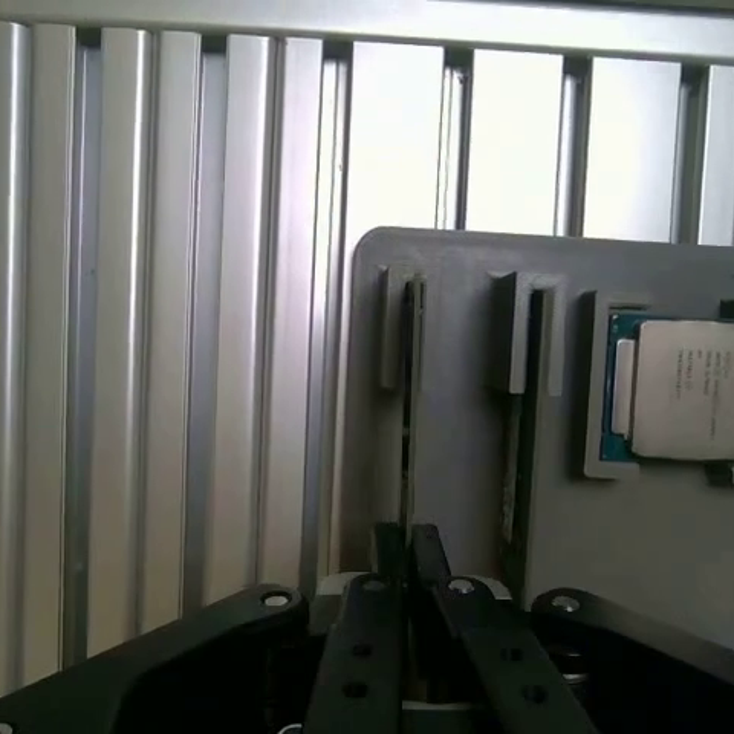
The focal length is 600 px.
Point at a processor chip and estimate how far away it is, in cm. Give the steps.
Position in the image: (695, 396)
Edge pixels: (692, 458), (697, 321)
Span in pixels = √((697 − 692)² + (458 − 321)²) = 137 px
Real span ≈ 4.2 cm
Depth = focal length × real span / span in pixels = 600 × 4.2 / 137 = 18.4 cm
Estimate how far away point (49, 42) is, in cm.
19.2
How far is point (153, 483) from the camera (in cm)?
19.9
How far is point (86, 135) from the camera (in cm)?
19.6
